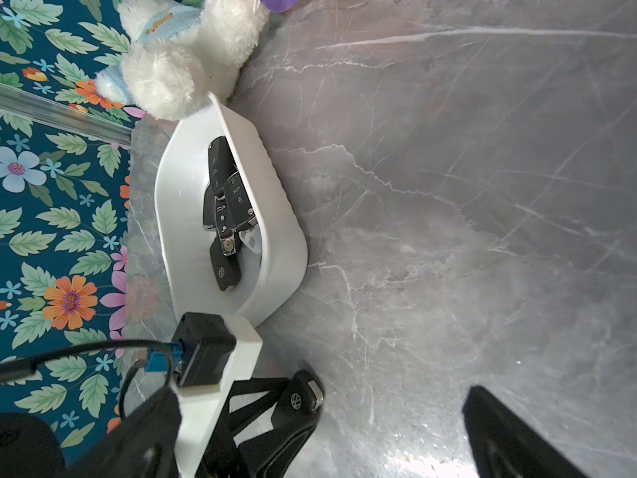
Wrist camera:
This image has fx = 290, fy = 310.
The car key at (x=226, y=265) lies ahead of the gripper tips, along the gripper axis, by 8.8 in.
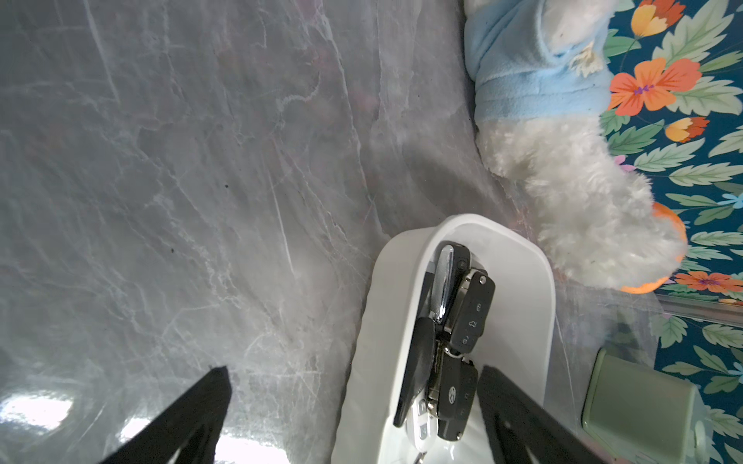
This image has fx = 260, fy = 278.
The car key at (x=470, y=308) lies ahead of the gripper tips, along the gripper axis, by 4.0 in.
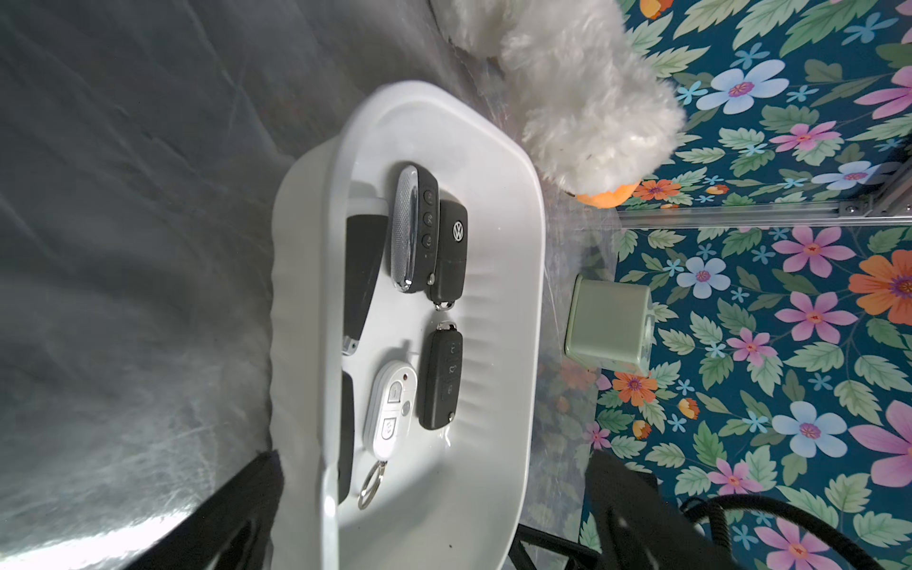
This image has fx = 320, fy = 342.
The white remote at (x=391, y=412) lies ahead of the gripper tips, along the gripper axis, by 3.0 in.
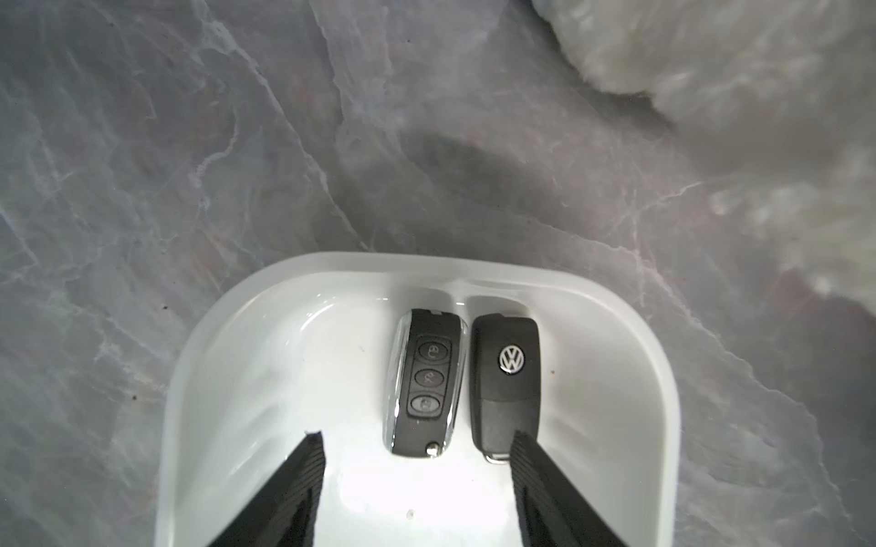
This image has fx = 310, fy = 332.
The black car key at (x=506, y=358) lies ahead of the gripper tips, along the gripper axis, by 2.0 in.
